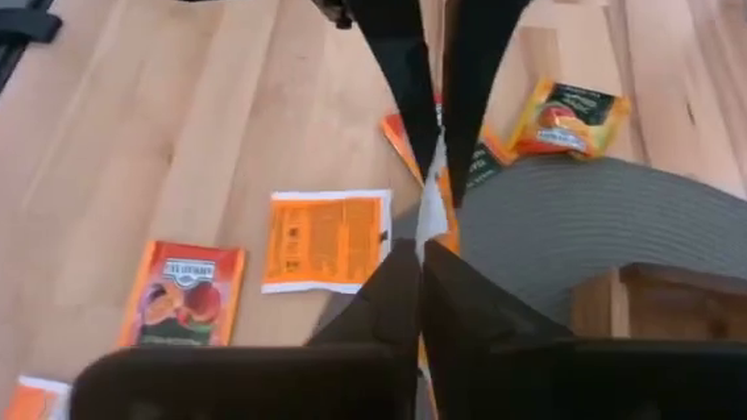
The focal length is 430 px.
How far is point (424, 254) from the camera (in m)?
0.095
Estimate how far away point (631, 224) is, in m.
0.271
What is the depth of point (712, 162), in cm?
29.0
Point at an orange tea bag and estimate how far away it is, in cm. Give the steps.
Position in the image: (572, 116)
Endpoints: (522, 115), (613, 136)
Size in the image = √((613 − 522)² + (136 − 115)²) = 93 px
Actual size ≈ 6.2 cm
Distance from the camera = focal length × actual size / size in the image = 430 × 6.2 / 93 = 28.7 cm
